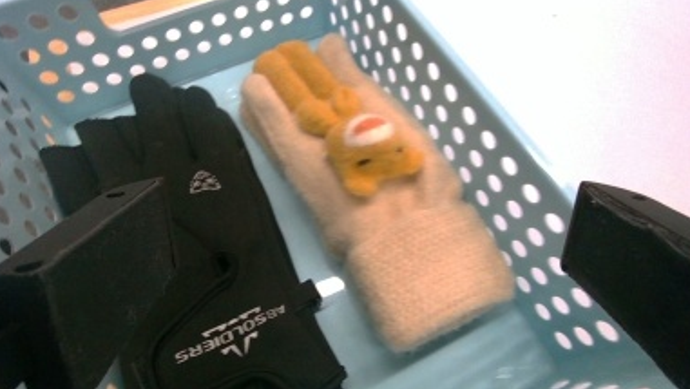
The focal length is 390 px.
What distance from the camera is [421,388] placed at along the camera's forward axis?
0.609 feet

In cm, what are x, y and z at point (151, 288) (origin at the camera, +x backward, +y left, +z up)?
(-7.3, 3.7, -1.8)

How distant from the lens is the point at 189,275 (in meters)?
0.176

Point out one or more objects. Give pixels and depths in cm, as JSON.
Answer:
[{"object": "cream knitted glove", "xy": [395, 230], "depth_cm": 18.0}, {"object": "orange plush animal", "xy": [350, 134], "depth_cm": 18.3}, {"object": "light blue perforated basket", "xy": [524, 178], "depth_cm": 16.8}, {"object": "black glove", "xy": [223, 294], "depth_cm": 17.4}]

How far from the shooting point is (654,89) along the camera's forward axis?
284 millimetres

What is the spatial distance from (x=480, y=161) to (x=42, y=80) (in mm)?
252

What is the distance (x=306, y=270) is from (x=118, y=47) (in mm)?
175

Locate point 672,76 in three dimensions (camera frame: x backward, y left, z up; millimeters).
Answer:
(-290, -241, 87)

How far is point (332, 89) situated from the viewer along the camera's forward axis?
0.228 metres

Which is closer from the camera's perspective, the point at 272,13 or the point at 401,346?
the point at 401,346

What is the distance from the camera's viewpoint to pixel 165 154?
0.205 m

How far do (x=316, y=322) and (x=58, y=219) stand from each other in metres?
0.140

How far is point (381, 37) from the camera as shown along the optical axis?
228mm

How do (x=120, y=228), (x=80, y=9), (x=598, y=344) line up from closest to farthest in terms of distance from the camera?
1. (x=120, y=228)
2. (x=598, y=344)
3. (x=80, y=9)

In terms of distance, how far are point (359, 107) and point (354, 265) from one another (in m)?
0.086

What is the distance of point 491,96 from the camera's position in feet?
0.569

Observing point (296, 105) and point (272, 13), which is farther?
point (272, 13)

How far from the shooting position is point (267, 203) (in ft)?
0.718
